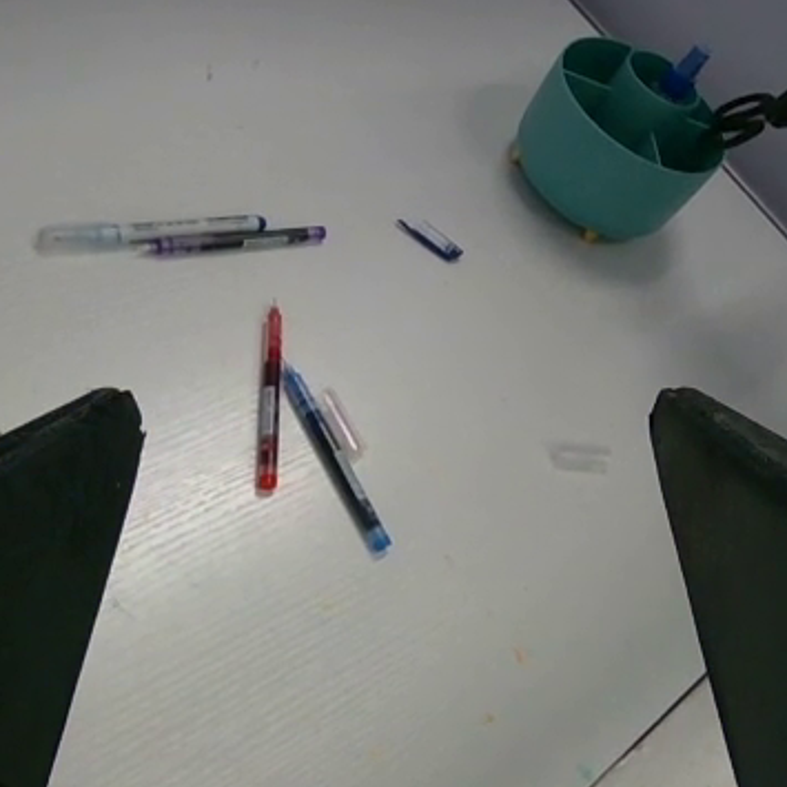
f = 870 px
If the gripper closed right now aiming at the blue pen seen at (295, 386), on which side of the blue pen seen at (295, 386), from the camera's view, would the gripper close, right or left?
right
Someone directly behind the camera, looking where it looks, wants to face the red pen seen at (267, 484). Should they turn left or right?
left
